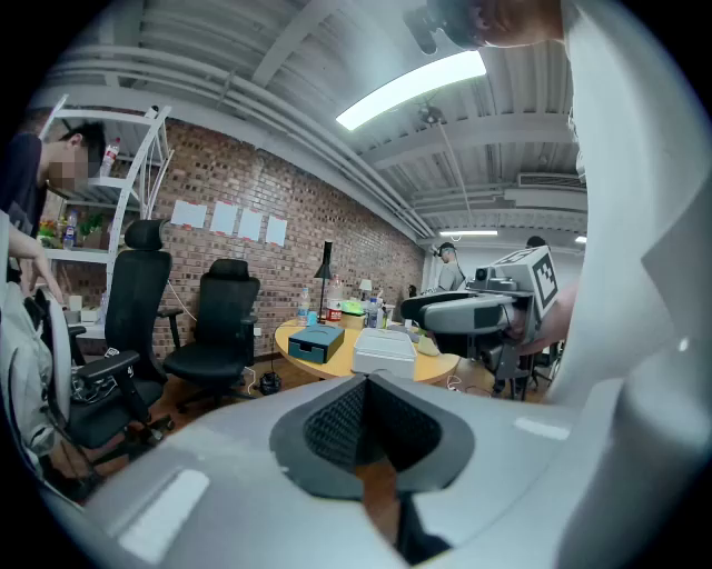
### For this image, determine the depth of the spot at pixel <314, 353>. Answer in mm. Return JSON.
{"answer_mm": 523}

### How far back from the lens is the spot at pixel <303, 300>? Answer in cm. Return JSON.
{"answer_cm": 94.4}

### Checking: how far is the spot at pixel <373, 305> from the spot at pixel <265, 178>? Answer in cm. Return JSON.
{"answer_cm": 175.9}

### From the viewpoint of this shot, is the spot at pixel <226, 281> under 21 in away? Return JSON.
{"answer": false}

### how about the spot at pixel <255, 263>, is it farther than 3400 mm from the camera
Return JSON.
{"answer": false}

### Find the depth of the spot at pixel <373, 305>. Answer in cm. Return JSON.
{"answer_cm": 96.5}

